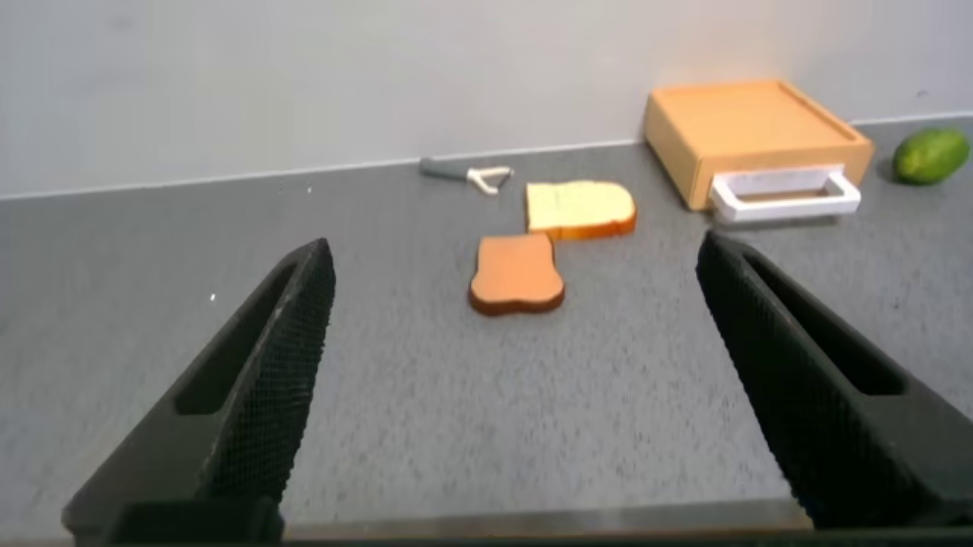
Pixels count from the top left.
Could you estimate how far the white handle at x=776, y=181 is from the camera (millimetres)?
575mm
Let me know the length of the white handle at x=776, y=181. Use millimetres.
154mm
